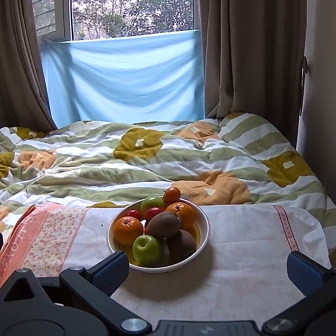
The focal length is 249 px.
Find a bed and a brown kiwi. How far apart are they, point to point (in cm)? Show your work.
Bed: at (136, 157), depth ~ 107.1 cm
Brown kiwi: at (164, 224), depth ~ 41.5 cm
Gap in the image plane ~ 32.3 cm
Depth gap = 107.1 - 41.5 = 65.6 cm
Total distance = sqrt(gap in the image plane**2 + depth gap**2) = sqrt(32.3**2 + 65.6**2) = 73.1 cm
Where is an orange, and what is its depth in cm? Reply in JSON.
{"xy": [128, 230], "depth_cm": 43.7}
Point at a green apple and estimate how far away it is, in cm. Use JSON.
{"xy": [147, 249], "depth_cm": 39.4}
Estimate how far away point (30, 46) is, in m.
1.10
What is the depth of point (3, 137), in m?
1.10
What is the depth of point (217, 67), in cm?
126.0
